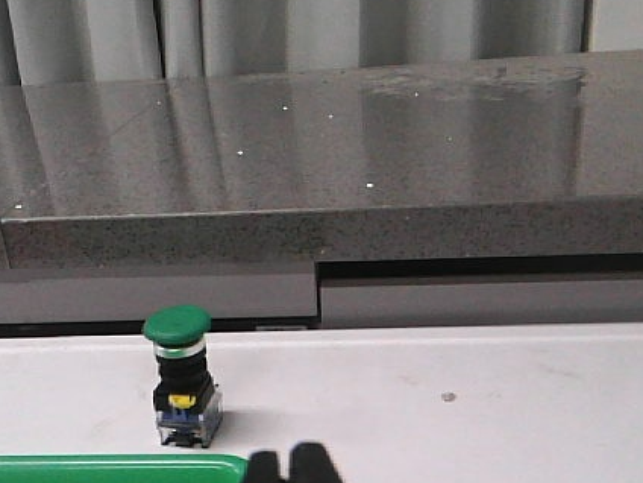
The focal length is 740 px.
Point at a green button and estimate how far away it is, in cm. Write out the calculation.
Position in the image: (179, 325)
Edge pixels: (143, 326), (210, 326)
Apparent size = 210 − 143 = 67 px
True size ≈ 3.8 cm
Depth = focal length × true size / apparent size = 740 × 3.8 / 67 = 42.0 cm
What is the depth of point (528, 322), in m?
0.552
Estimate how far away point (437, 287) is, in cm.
54.7
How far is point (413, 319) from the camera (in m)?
0.560
